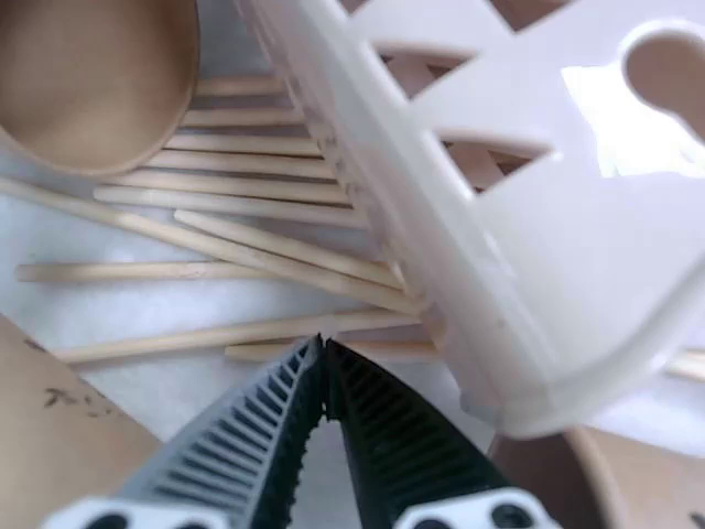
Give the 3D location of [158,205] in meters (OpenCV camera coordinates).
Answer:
(-0.060, -0.019, 0.154)

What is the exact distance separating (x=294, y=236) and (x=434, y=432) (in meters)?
0.077

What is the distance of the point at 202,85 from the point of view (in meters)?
0.160

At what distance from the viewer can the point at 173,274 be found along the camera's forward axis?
0.151m

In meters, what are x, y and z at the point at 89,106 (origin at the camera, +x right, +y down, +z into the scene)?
(-0.081, -0.049, 0.152)

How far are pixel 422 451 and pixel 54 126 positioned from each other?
0.139 meters

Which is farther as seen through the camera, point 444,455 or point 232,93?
point 232,93

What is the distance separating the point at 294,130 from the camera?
6.09 inches

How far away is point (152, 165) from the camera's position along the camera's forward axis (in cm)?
15.8

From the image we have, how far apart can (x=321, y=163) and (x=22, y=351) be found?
90 millimetres

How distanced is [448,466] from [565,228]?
1.70 inches

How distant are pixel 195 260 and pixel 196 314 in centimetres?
1.7

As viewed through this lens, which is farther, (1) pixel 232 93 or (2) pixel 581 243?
(1) pixel 232 93

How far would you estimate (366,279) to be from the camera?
14.3 cm

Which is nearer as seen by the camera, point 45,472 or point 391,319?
point 45,472

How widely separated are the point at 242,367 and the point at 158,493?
6.5 cm

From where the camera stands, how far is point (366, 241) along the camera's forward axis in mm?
145

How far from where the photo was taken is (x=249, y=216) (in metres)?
0.151

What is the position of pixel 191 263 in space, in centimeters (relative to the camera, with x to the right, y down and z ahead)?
(-4.9, -0.1, 15.1)

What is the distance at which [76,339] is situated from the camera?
152 mm

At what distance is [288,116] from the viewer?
0.508 ft
